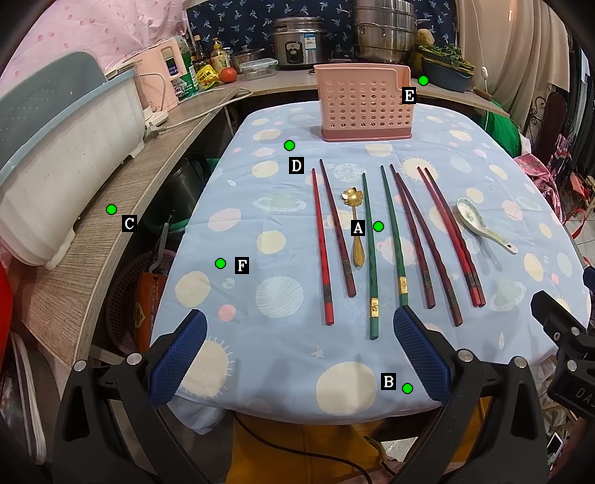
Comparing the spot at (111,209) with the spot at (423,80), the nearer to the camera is the spot at (111,209).
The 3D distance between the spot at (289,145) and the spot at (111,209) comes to 331 millimetres.
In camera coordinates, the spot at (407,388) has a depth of 152 millimetres.
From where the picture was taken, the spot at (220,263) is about 259 millimetres away.
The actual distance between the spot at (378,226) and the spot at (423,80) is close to 862 millimetres.
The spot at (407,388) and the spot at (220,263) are 238 millimetres apart.
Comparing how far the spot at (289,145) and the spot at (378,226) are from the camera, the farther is the spot at (289,145).
